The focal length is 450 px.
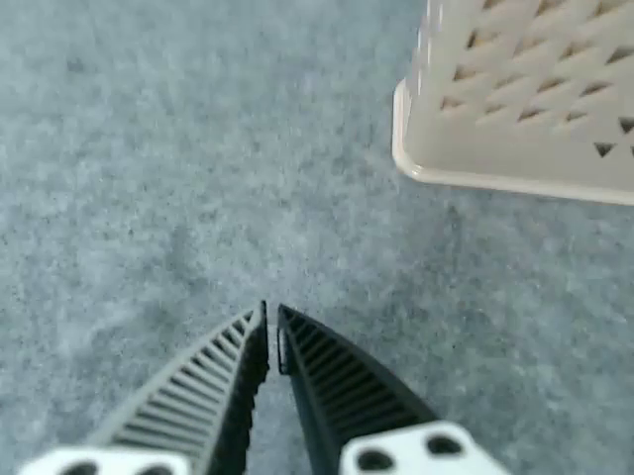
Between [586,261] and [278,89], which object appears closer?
[586,261]

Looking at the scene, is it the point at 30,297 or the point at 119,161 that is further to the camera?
the point at 119,161

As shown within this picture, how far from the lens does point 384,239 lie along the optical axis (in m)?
0.206

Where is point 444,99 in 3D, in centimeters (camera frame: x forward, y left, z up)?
(17.6, -5.1, 5.5)

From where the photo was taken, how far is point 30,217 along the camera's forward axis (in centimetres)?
20.6

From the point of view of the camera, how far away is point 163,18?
0.903 feet

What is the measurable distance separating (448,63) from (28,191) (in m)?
0.195

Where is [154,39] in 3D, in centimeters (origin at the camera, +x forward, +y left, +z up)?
(26.6, 9.6, 11.9)

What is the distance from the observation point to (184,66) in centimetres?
25.6

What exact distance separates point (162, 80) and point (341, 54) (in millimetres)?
103

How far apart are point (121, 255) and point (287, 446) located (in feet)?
0.354

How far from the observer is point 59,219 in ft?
0.676

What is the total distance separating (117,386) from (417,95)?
168mm

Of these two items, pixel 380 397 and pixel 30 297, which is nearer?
pixel 380 397

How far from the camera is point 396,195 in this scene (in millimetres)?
218

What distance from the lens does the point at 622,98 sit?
163 millimetres

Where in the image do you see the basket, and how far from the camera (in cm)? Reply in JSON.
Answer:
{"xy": [514, 109], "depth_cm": 17.4}

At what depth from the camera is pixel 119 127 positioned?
0.765 ft
